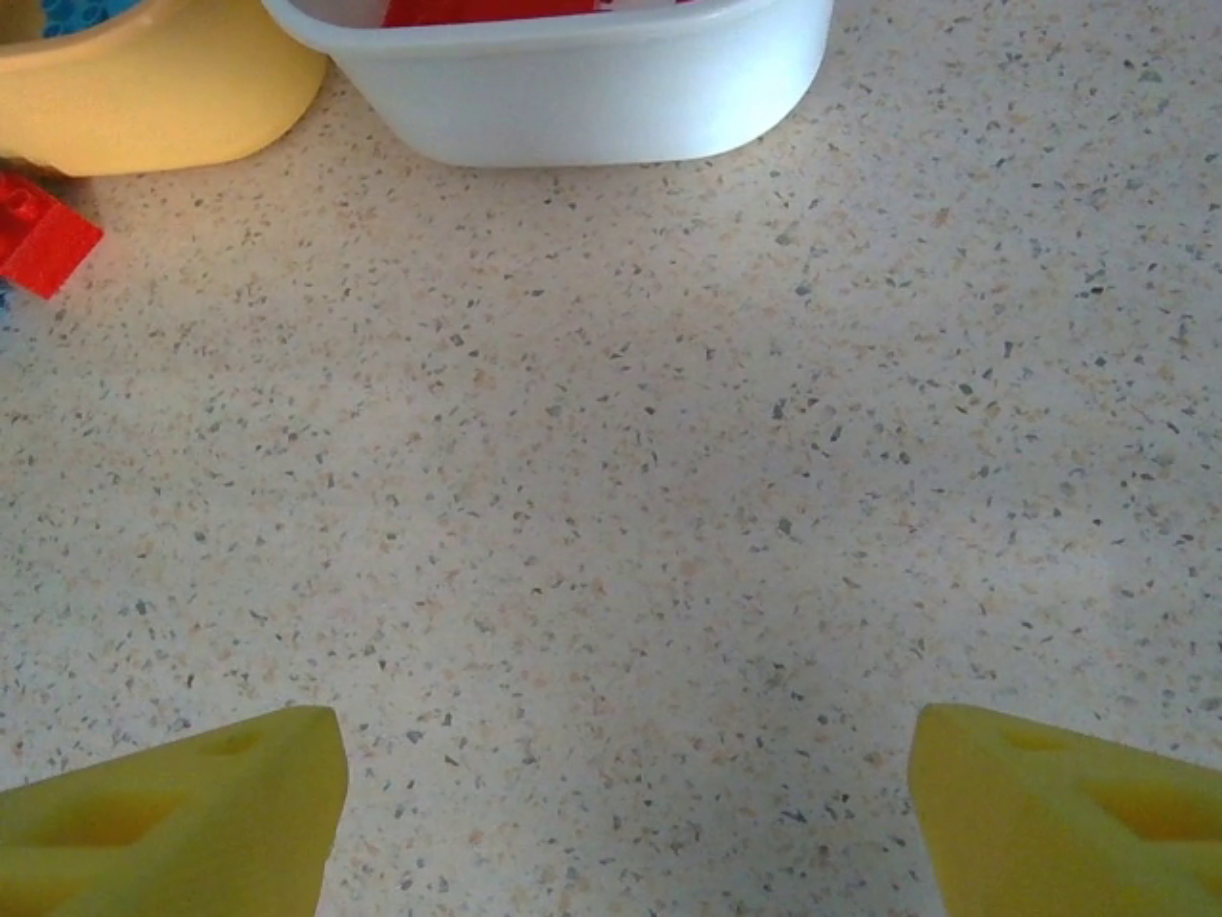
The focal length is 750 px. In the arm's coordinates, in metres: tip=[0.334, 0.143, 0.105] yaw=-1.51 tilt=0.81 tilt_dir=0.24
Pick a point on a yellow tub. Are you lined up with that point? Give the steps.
Yellow tub: pixel (180, 85)
Where the gripper would land, going straight down: (697, 735)
Gap right in the picture ≈ -0.135 m
Gap up in the picture ≈ 0.179 m
Picture right, in the arm's axes = (cos(yaw), sin(yaw)) = (cos(-1.51), sin(-1.51)) = (0.061, -0.998)
Picture up, in the arm's axes = (-sin(yaw), cos(yaw)) = (0.998, 0.061)
Move = gap right × picture right + gap up × picture up = -0.135 × (0.061, -0.998) + 0.179 × (0.998, 0.061) = (0.170, 0.146) m
Target = tip + move = (0.334, 0.143) + (0.170, 0.146) = (0.504, 0.289) m
Length of the move = √(0.170² + 0.146²) = 0.224 m
Lined up (within 0.02 m)? 0.224 ≥ 0.02, so no
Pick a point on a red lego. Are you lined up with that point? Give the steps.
Red lego: pixel (48, 239)
Where the gripper would land, going straight down: (697, 735)
Gap right in the picture ≈ -0.215 m
Gap up in the picture ≈ 0.162 m
Picture right, in the arm's axes = (cos(yaw), sin(yaw)) = (cos(-1.51), sin(-1.51)) = (0.061, -0.998)
Picture up, in the arm's axes = (-sin(yaw), cos(yaw)) = (0.998, 0.061)
Move = gap right × picture right + gap up × picture up = -0.215 × (0.061, -0.998) + 0.162 × (0.998, 0.061) = (0.149, 0.224) m
Target = tip + move = (0.334, 0.143) + (0.149, 0.224) = (0.483, 0.367) m
Length of the move = √(0.149² + 0.224²) = 0.269 m
Lined up (within 0.02 m)? 0.269 ≥ 0.02, so no
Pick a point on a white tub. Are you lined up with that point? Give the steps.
White tub: pixel (684, 81)
Where the gripper would land, going straight down: (697, 735)
Gap right in the picture ≈ 0.009 m
Gap up in the picture ≈ 0.153 m
Picture right, in the arm's axes = (cos(yaw), sin(yaw)) = (cos(-1.51), sin(-1.51)) = (0.061, -0.998)
Picture up, in the arm's axes = (-sin(yaw), cos(yaw)) = (0.998, 0.061)
Move = gap right × picture right + gap up × picture up = 0.009 × (0.061, -0.998) + 0.153 × (0.998, 0.061) = (0.153, 0.000) m
Target = tip + move = (0.334, 0.143) + (0.153, 0.000) = (0.487, 0.143) m
Length of the move = √(0.153² + 0.000²) = 0.153 m
Lined up (within 0.02 m)? 0.153 ≥ 0.02, so no
